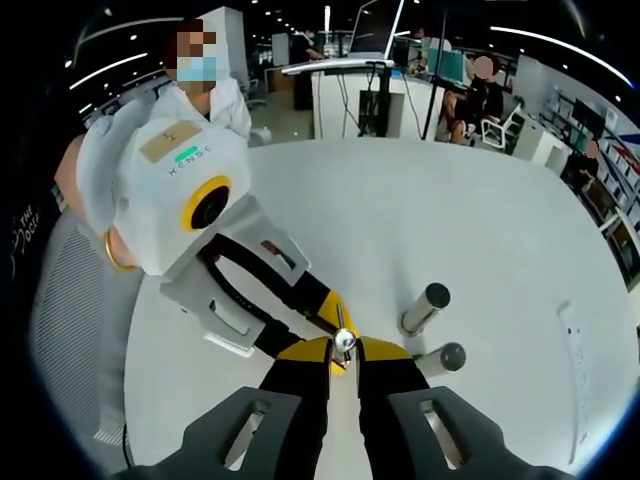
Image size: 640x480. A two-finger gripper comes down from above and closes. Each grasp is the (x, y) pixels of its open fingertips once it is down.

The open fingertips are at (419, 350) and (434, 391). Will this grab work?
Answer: No

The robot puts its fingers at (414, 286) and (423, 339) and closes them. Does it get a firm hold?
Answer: Yes

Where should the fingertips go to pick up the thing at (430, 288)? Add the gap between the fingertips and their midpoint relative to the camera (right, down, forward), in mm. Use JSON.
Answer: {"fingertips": [[404, 294], [440, 330]], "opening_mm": 42, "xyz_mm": [70, 53, 149]}

